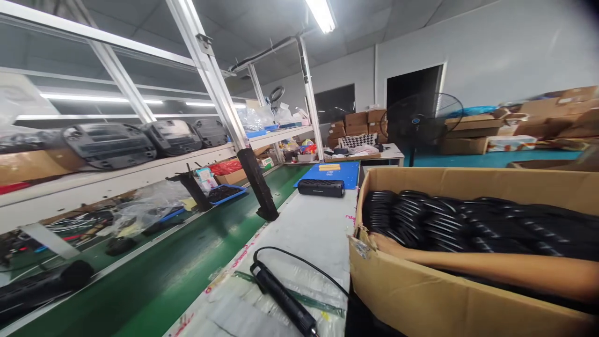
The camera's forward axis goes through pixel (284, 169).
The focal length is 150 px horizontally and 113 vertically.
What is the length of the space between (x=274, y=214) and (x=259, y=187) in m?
0.18

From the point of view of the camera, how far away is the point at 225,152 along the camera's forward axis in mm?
473

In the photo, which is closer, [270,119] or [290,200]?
[290,200]

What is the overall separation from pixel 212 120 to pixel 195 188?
579 millimetres

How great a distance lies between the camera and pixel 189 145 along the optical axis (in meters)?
0.35

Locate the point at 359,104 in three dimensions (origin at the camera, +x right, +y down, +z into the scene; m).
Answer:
(1.557, -1.783, 3.044)

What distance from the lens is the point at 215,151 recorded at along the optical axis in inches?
17.56

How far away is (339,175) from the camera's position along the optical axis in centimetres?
100.0

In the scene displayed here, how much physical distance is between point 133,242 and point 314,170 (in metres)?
1.16

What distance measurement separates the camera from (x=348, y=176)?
3.124 ft

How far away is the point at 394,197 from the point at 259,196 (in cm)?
58.3

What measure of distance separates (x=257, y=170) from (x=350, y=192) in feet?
1.69

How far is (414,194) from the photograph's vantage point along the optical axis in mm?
651

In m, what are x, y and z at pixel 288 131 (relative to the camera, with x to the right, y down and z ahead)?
(0.027, -0.287, 0.852)

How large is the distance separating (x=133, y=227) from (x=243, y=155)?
2.991ft

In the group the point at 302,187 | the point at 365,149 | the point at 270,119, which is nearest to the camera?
the point at 302,187

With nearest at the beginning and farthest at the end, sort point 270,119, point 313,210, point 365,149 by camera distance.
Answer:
point 313,210
point 270,119
point 365,149

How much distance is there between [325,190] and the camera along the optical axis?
0.73m

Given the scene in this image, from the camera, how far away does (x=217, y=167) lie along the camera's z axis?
1.30 metres

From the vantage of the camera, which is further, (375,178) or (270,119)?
(270,119)

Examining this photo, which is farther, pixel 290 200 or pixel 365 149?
pixel 365 149

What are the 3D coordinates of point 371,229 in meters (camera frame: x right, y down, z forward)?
(0.292, 0.264, 0.491)

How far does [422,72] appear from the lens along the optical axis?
2472 mm
